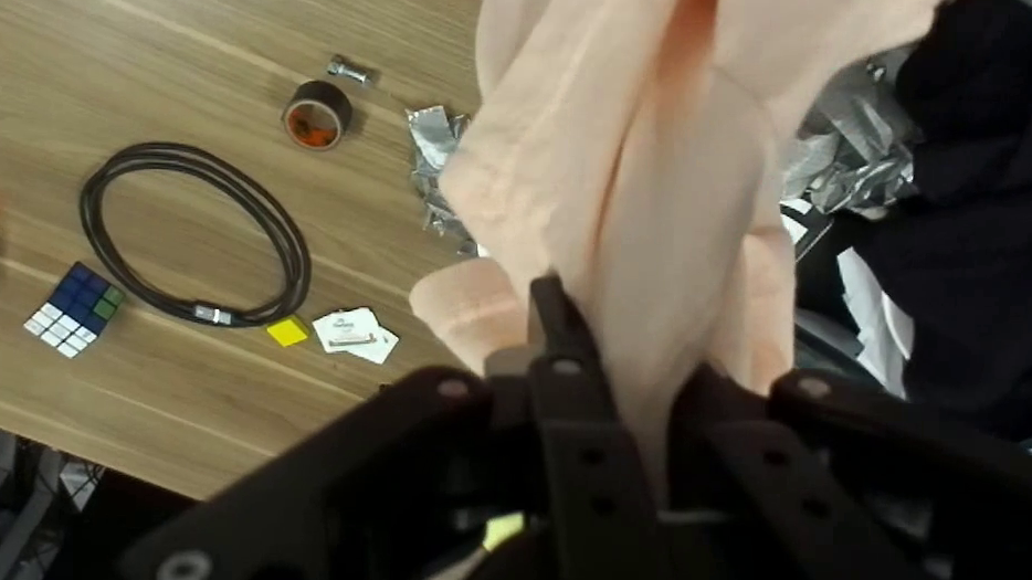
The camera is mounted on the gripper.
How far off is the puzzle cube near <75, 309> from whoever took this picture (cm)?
84cm or so.
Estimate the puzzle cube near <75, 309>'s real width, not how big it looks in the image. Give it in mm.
The puzzle cube near <75, 309>: about 66mm.
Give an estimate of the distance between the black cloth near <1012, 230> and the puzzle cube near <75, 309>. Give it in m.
roughly 0.80m
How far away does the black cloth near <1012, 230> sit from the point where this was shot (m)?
It's about 0.47m away.
